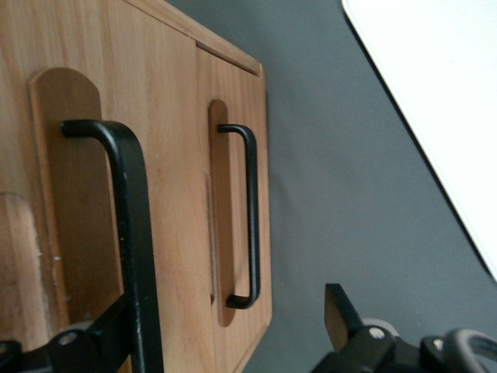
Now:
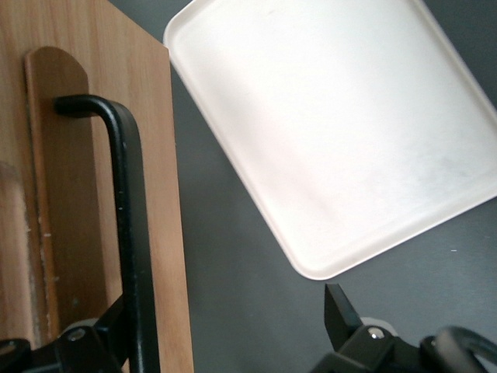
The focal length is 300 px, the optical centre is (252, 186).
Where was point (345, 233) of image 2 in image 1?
out of view
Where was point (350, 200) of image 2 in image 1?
out of view
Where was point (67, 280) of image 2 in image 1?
moved
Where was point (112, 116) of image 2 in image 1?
moved
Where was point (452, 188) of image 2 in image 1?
out of view
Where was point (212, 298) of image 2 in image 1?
[371, 298]
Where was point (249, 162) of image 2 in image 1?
[442, 145]
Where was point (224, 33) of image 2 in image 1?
out of view
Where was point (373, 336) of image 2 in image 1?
on the gripper
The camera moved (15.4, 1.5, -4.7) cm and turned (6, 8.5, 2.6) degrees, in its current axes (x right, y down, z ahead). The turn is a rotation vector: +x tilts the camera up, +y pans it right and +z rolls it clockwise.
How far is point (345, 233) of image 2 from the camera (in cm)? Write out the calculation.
Match in image 1: out of view, so can't triangulate
Depth ≈ 36.7 cm
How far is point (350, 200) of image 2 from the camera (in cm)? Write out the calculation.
Match in image 1: out of view, so can't triangulate
Depth ≈ 36.2 cm
